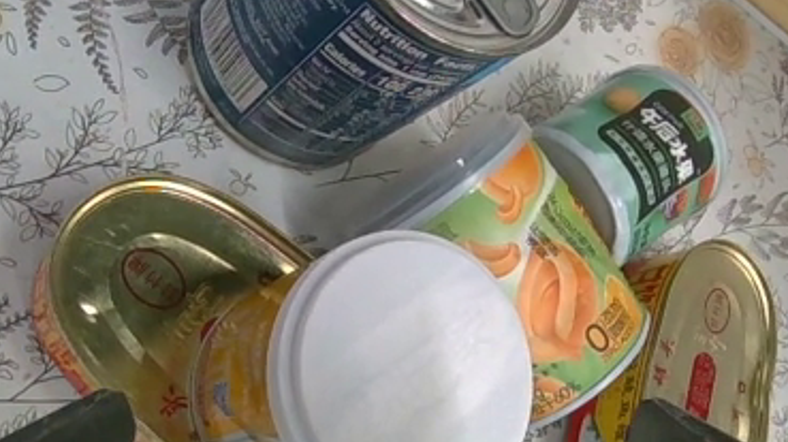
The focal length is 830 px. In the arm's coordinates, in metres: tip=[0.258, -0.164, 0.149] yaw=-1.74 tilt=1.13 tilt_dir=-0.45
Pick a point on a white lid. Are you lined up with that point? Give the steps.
White lid: at (400, 359)
Where the gripper would land, going straight down: (306, 416)
Gap right in the picture ≈ 0.021 m
Gap up in the picture ≈ 0.013 m
Picture right, in the arm's axes = (cos(yaw), sin(yaw)) = (cos(-1.74), sin(-1.74)) = (-0.168, -0.986)
Picture up, in the arm's axes = (-sin(yaw), cos(yaw)) = (0.986, -0.168)
Move = gap right * picture right + gap up * picture up = 0.021 * (-0.168, -0.986) + 0.013 * (0.986, -0.168) = (0.009, -0.023) m
Target = tip + move = (0.258, -0.164) + (0.009, -0.023) = (0.267, -0.187) m
Distance to move = sqrt(0.009^2 + (-0.023)^2) = 0.025 m
Lined up (within 0.02 m)? 0.025 >= 0.02, so no
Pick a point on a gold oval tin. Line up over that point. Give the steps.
Gold oval tin: at (159, 253)
Where the gripper would land, going straight down: (306, 416)
Gap right in the picture ≈ -0.014 m
Gap up in the picture ≈ 0.047 m
Picture right, in the arm's axes = (cos(yaw), sin(yaw)) = (cos(-1.74), sin(-1.74)) = (-0.168, -0.986)
Picture up, in the arm's axes = (-sin(yaw), cos(yaw)) = (0.986, -0.168)
Move = gap right * picture right + gap up * picture up = -0.014 * (-0.168, -0.986) + 0.047 * (0.986, -0.168) = (0.049, 0.006) m
Target = tip + move = (0.258, -0.164) + (0.049, 0.006) = (0.307, -0.158) m
Distance to move = sqrt(0.049^2 + 0.006^2) = 0.049 m
Lined up already (within 0.02 m)? 0.049 >= 0.02, so no
